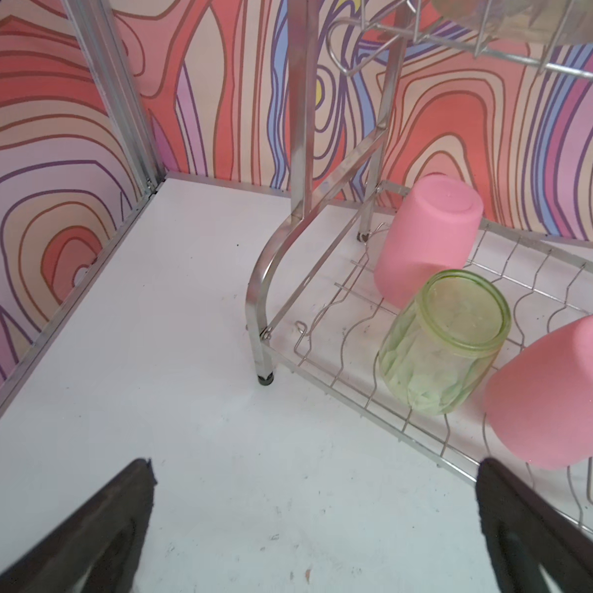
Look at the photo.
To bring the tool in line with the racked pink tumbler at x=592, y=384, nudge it right.
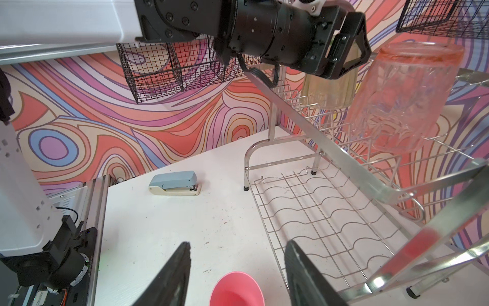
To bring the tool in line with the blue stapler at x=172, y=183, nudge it left.
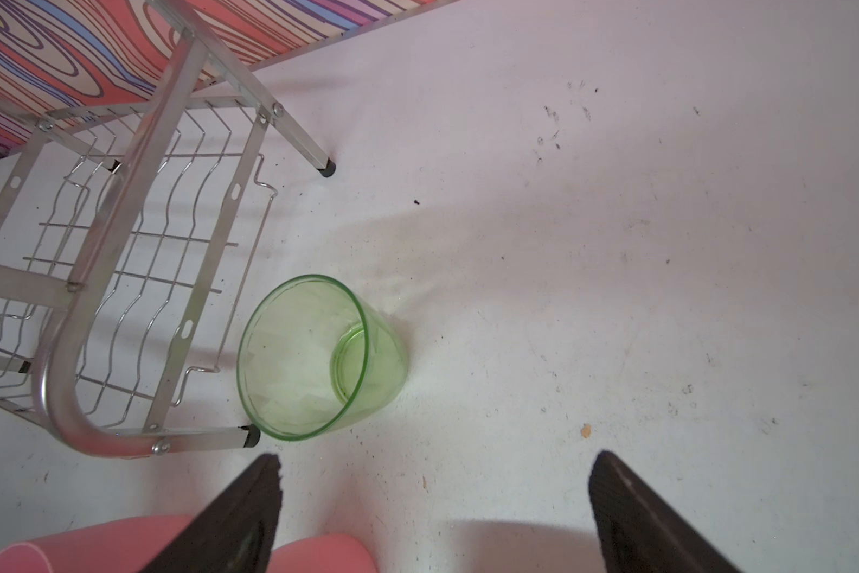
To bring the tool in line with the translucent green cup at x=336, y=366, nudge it left.
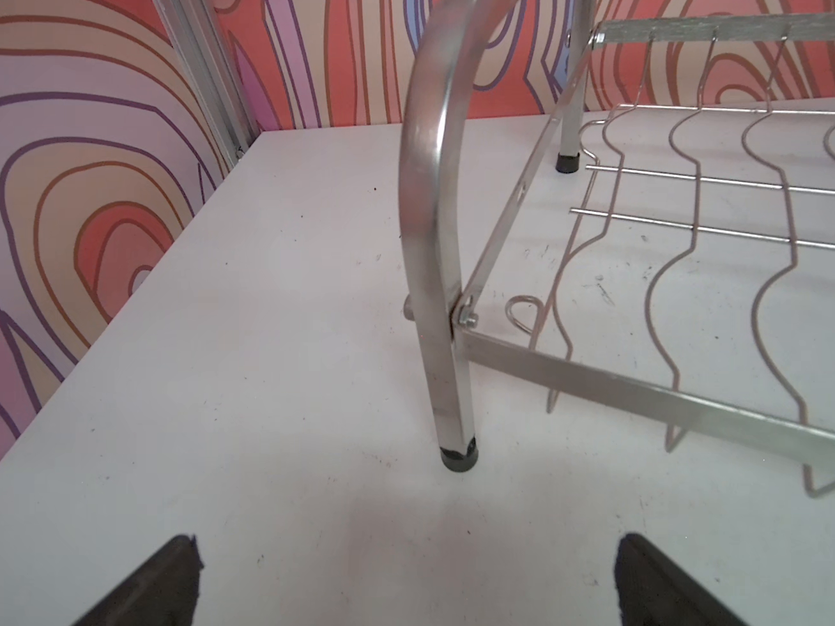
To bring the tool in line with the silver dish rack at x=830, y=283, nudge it right.
